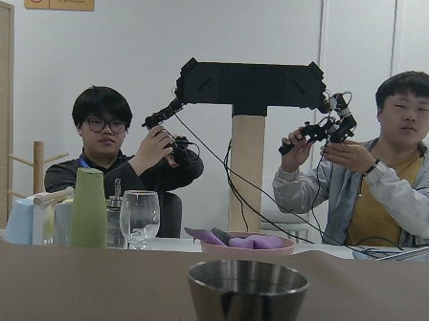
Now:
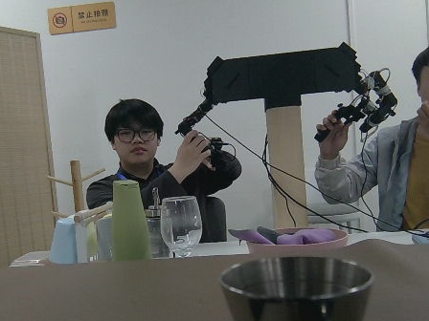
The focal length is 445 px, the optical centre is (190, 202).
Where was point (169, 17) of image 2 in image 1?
[149, 10]
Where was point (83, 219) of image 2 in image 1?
[43, 201]
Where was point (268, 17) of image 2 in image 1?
[245, 25]
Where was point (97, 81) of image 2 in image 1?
[67, 63]
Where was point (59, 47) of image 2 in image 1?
[33, 22]
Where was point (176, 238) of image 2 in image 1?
[133, 230]
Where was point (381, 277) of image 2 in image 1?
[318, 285]
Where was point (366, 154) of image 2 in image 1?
[321, 169]
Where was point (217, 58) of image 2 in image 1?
[192, 60]
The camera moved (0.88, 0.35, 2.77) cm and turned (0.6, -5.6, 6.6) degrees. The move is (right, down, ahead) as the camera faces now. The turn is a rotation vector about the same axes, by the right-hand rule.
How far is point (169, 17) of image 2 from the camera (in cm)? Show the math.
In image 1: (149, 10)
Lens distortion: small
With the camera's turn undone = (149, 10) rotated by (-0.6, 5.6, -6.6) degrees = (171, 20)
Shift in y = 20 − 17 = 3 px, too small to triangulate
Depth ≈ 252.4 cm
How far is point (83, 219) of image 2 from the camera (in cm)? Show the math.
In image 1: (43, 201)
Lens distortion: small
With the camera's turn undone = (43, 201) rotated by (-0.6, 5.6, -6.6) degrees = (91, 220)
Shift in x = 91 − 83 = 8 px, too small to triangulate
Depth ≈ 87.7 cm
